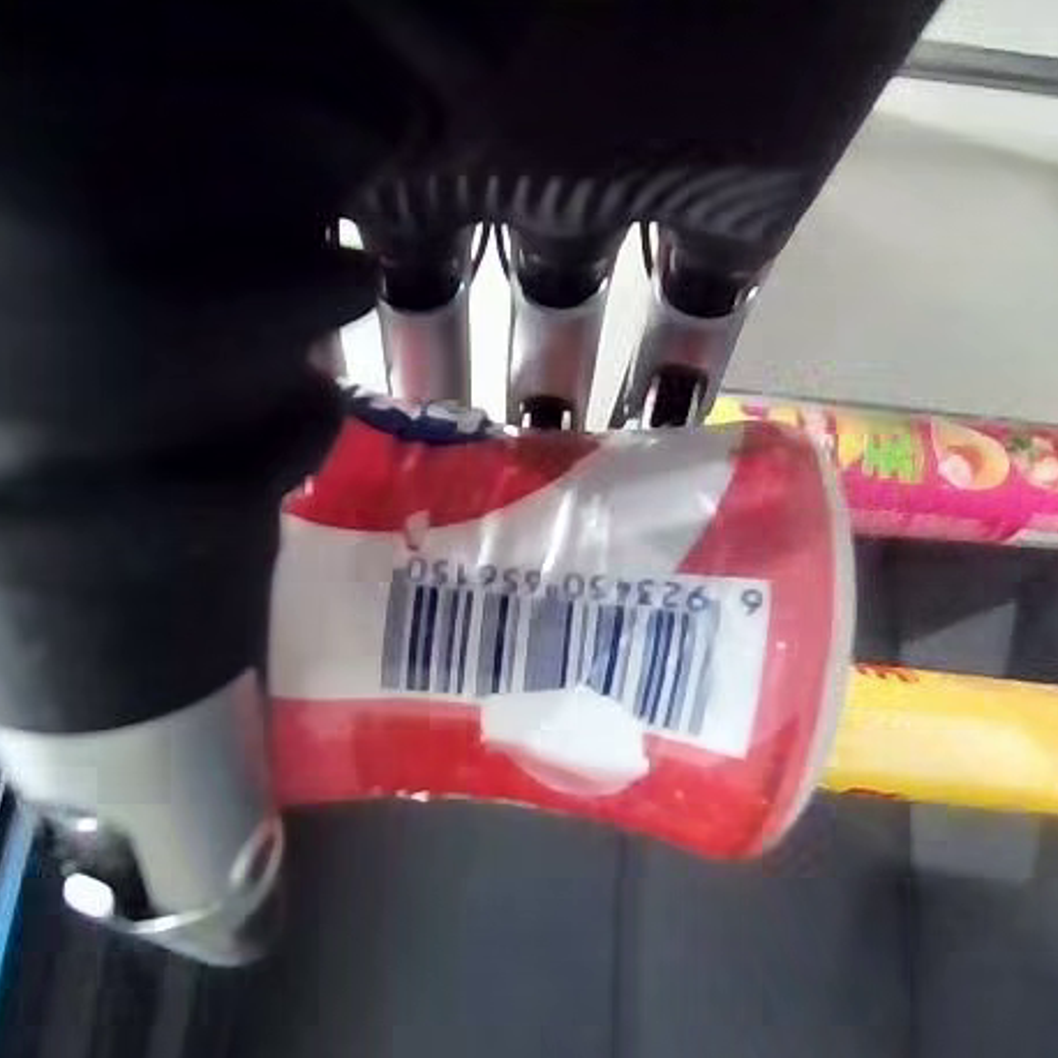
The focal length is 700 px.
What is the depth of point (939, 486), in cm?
30.3
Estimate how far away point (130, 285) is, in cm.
4.7
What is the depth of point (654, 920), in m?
0.41
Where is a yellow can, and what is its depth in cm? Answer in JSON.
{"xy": [987, 740], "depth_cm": 27.6}
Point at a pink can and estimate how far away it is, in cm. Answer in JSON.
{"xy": [952, 477], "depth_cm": 30.3}
